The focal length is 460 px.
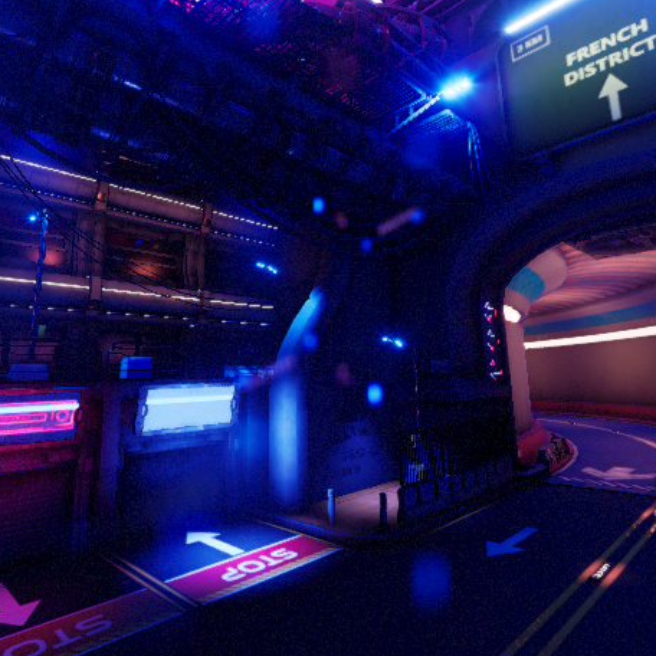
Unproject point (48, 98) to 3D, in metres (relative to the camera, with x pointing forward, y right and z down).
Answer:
(9.59, -5.95, -4.92)

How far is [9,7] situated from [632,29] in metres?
18.2

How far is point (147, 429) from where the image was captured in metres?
15.3

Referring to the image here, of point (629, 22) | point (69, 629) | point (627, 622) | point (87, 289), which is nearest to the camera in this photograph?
point (627, 622)

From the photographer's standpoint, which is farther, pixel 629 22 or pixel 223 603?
pixel 629 22

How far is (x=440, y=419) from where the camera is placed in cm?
1982

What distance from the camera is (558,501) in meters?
17.6

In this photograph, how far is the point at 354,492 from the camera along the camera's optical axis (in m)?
19.3

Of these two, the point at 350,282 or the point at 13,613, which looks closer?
the point at 13,613

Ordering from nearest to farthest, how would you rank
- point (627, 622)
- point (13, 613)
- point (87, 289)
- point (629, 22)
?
point (627, 622) → point (13, 613) → point (629, 22) → point (87, 289)

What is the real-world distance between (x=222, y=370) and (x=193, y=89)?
10.0 meters

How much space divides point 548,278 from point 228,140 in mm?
23104

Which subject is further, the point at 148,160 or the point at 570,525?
the point at 570,525

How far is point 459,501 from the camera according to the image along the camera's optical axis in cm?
1683

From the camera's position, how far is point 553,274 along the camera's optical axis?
27.9 meters

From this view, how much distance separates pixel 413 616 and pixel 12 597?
918cm

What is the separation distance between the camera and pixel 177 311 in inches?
872

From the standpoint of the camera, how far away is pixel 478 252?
68.2 ft

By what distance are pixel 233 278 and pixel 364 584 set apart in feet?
58.9

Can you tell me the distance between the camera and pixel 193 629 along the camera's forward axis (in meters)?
9.72

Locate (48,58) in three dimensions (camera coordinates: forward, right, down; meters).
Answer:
(9.01, -5.65, -5.48)

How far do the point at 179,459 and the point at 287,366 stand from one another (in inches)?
195

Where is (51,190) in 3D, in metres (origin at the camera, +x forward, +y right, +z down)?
(18.91, -11.39, -5.75)
